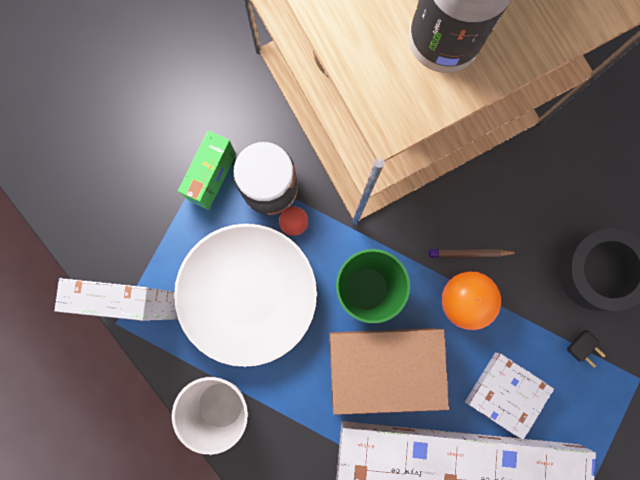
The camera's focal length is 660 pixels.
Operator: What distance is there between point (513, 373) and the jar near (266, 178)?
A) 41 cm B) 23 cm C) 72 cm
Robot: A
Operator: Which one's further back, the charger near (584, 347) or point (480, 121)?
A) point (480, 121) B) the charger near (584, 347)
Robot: B
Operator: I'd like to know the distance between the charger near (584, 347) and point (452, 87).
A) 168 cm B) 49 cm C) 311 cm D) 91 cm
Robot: B
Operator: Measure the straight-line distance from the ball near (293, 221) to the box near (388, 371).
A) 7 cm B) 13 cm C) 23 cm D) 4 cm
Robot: C
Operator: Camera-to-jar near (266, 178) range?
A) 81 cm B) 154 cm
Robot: A
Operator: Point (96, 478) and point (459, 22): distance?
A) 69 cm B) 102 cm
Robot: B
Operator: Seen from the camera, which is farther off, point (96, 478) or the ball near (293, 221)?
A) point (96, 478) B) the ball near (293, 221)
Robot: A
